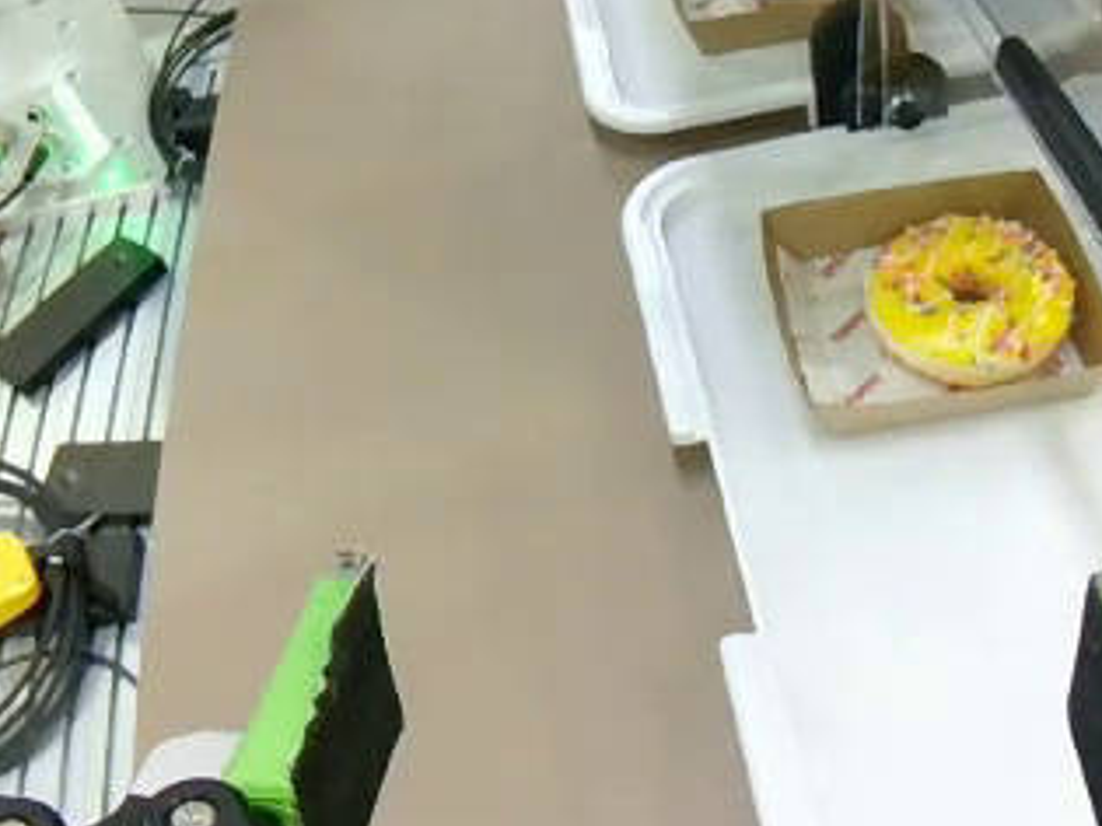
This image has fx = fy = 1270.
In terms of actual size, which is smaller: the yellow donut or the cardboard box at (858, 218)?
The yellow donut
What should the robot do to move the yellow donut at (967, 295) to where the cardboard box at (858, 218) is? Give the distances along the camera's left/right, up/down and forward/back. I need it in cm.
Left by 4.2 cm, up by 3.6 cm, forward by 5.3 cm
